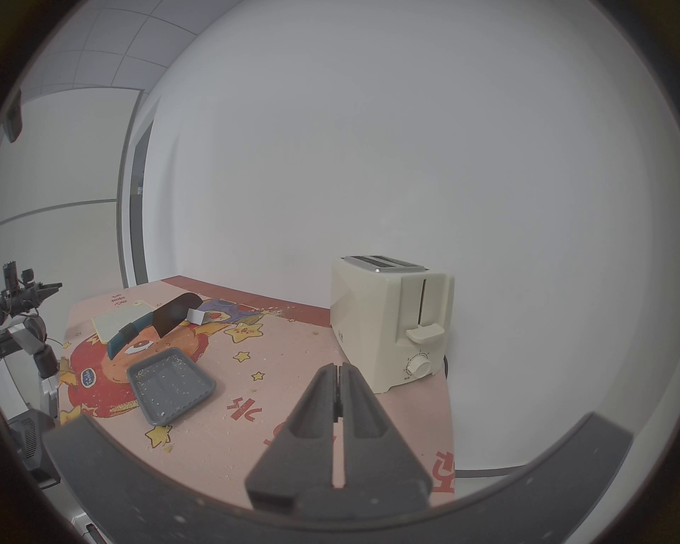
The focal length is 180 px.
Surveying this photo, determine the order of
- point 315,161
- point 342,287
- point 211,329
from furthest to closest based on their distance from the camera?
point 315,161 > point 211,329 > point 342,287

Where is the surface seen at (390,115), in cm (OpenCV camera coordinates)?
(12.3, -37.5, 35.1)

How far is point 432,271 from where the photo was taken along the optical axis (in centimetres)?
22.1

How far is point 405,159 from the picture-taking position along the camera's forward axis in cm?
36.4

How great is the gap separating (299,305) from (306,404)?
0.474 m

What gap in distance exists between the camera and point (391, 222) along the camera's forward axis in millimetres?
402

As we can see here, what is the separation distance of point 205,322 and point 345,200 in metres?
0.455

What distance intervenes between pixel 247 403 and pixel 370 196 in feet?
1.479

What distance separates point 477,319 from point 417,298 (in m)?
0.285

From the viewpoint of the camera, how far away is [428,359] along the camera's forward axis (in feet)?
0.726

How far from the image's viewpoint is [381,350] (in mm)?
205

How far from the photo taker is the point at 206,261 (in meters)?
0.684

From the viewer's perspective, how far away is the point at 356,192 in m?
0.419

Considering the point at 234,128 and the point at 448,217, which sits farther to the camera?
the point at 234,128

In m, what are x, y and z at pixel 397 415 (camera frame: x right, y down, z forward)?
(0.070, 0.174, 0.181)

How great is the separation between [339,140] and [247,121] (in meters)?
0.395

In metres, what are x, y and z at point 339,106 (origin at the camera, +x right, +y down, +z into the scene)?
(0.000, -0.436, 0.387)

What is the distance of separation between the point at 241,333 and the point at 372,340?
0.290 metres

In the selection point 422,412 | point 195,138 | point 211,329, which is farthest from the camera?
point 195,138

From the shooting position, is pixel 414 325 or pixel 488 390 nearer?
pixel 414 325

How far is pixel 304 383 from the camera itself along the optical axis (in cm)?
23.5

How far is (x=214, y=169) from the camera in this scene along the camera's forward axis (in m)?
0.588

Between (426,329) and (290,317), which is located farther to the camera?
(290,317)
